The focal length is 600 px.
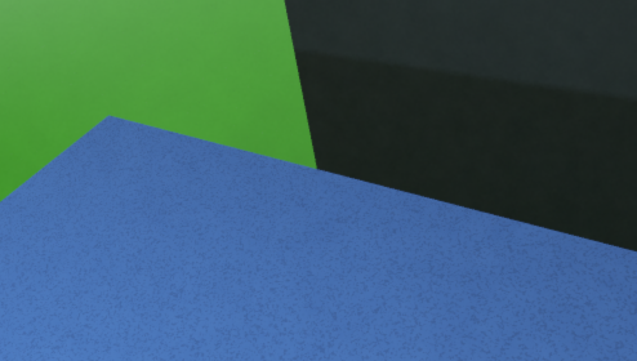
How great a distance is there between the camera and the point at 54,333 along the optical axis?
347 millimetres

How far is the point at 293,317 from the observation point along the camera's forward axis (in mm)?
331

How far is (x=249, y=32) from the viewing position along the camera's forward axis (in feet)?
8.649

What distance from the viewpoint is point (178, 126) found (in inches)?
84.83

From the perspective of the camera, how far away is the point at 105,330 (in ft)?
1.126

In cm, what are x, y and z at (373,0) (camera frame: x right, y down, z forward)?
(5.8, -19.4, 67.7)

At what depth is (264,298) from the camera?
34.5cm

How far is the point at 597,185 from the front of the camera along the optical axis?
0.675 meters

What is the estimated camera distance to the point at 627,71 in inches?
23.00

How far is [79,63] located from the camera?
8.797 feet
